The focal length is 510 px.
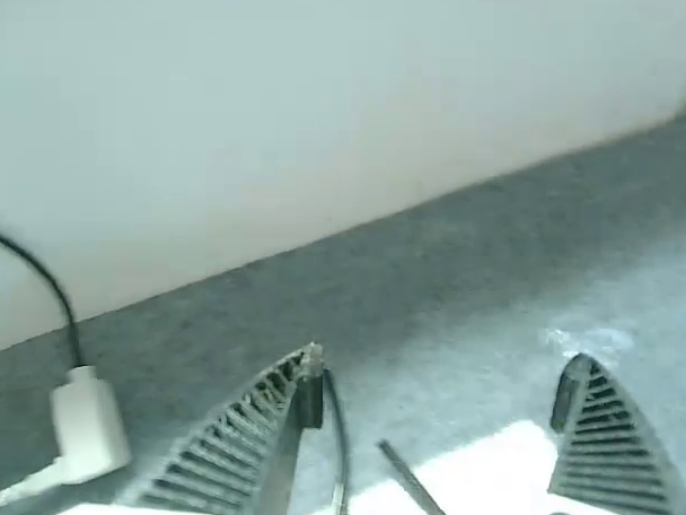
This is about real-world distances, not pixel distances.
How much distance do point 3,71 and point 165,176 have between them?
0.083 meters

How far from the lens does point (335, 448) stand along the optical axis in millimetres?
270

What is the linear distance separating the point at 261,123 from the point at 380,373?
151 mm

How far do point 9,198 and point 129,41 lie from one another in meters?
0.102

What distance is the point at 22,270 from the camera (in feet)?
0.946

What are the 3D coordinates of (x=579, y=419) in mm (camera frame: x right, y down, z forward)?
(44, 30, 92)

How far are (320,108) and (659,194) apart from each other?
9.42 inches

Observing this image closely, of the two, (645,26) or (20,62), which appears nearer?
(20,62)

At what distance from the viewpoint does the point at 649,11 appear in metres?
0.283

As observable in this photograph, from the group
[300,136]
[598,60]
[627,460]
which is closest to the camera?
[627,460]

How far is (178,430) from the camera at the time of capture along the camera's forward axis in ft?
0.944

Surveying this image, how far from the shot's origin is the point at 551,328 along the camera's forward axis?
0.959ft

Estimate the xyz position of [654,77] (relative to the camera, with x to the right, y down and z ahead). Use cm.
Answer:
(20.9, -12.0, 33.3)

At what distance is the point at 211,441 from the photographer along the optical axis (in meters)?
0.090

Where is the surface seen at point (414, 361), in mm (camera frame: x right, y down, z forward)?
(41, 60, 292)

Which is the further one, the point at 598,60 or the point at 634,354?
the point at 598,60

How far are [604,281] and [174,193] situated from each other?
0.256 meters

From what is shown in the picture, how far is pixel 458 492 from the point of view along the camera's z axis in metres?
0.249

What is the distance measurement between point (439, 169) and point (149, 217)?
182 millimetres

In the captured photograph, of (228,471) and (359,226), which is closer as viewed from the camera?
(228,471)

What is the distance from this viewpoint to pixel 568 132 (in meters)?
0.351

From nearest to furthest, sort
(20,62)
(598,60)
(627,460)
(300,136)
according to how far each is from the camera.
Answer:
(627,460) → (20,62) → (300,136) → (598,60)

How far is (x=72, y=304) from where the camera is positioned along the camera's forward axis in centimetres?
32.6
